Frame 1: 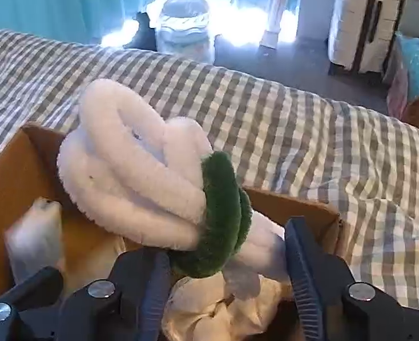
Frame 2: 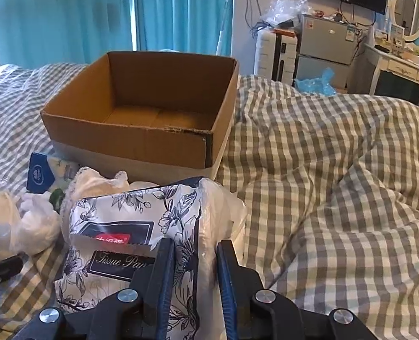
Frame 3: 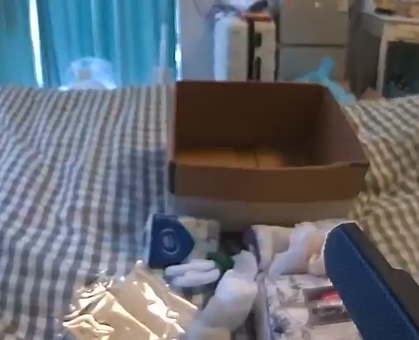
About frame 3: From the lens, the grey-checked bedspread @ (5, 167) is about forty-nine centimetres away.
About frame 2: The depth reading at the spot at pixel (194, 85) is thirty-nine centimetres.
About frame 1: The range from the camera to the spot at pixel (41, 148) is twenty-three centimetres.
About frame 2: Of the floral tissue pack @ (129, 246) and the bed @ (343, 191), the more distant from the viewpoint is the bed.
